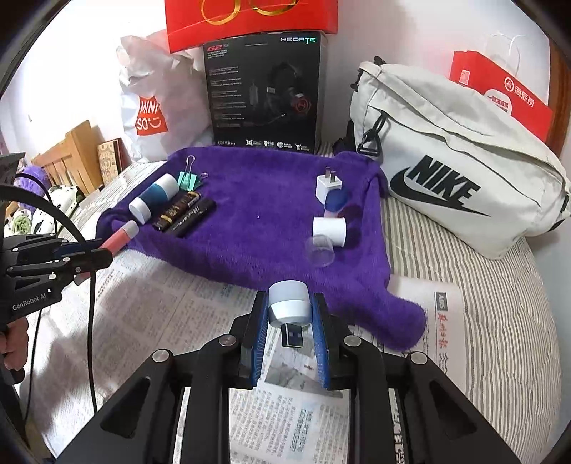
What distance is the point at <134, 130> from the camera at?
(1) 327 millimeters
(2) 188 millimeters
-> (1) 327 millimeters
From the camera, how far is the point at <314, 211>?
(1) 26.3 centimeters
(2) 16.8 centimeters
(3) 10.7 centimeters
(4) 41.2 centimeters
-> (1) 26.3 centimeters
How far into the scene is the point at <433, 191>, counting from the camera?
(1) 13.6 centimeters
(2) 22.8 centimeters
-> (2) 22.8 centimeters
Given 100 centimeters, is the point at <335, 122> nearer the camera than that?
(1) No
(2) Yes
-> (2) Yes
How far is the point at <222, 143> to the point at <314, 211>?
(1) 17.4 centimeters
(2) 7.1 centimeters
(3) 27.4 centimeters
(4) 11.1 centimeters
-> (3) 27.4 centimeters
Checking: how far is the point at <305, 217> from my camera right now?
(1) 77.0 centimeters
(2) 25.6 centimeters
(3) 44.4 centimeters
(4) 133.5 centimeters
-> (2) 25.6 centimeters
